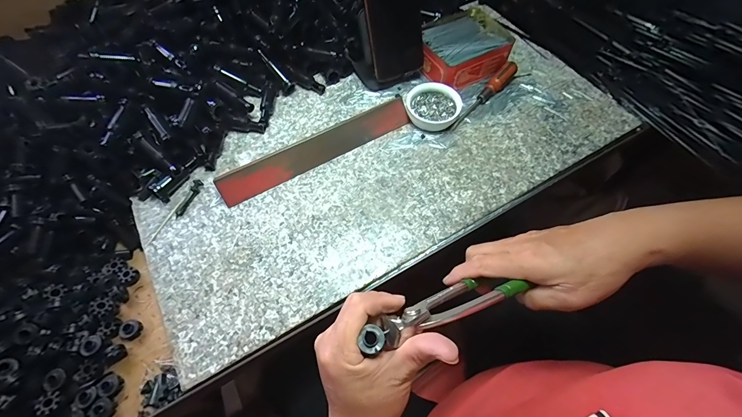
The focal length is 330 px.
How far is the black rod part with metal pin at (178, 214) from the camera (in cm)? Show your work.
Edge pixels: (199, 179), (149, 244)
Actual size across the line of sight ≈ 9.6 cm
Apparent size = √((199 − 149)² + (244 − 179)²) = 82 px
Distance from the camera = focal length × actual size / apparent size = 330 × 9.6 / 82 = 38.6 cm
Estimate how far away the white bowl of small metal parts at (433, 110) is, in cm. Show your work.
Edge pixels: (403, 105), (463, 105)
Actual size across the line of sight ≈ 8.1 cm
Apparent size = 463 − 403 = 60 px
Distance from the camera = focal length × actual size / apparent size = 330 × 8.1 / 60 = 44.5 cm
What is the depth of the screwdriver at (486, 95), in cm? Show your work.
Edge pixels: (516, 64), (449, 130)
Actual size across the line of sight ≈ 13.2 cm
Apparent size = √((516 − 449)² + (130 − 64)²) = 94 px
Distance from the camera = focal length × actual size / apparent size = 330 × 13.2 / 94 = 46.3 cm
